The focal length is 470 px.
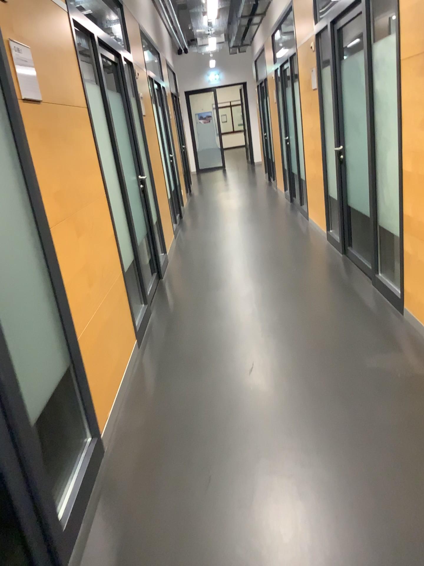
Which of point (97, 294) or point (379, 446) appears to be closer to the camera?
point (379, 446)

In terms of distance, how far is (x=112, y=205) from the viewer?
3053 millimetres

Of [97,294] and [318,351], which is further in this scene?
[318,351]

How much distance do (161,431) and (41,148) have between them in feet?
4.66

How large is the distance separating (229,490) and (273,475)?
193 millimetres

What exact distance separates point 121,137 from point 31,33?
146cm

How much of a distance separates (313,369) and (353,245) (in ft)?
7.21

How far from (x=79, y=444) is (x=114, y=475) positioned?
0.70ft

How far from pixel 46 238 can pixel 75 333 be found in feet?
1.46

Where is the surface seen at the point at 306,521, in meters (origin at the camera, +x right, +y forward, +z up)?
(0.34, 1.69, -0.88)

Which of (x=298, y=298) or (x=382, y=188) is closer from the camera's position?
(x=382, y=188)

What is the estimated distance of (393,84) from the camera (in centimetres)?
278

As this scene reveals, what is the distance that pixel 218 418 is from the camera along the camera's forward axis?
236 cm

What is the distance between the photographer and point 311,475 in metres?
1.90

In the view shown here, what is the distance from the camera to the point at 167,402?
2.56 m

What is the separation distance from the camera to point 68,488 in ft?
5.99

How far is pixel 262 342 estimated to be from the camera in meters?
3.10

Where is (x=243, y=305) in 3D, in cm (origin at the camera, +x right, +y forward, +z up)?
(26, 377, -23)

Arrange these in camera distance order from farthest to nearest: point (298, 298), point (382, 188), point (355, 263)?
point (355, 263), point (298, 298), point (382, 188)

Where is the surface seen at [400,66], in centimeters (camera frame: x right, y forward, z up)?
(104, 258, 115)

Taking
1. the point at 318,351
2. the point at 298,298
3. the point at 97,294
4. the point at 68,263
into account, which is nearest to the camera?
the point at 68,263

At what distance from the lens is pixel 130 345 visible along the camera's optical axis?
3.05m

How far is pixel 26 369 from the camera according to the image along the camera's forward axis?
1567 mm
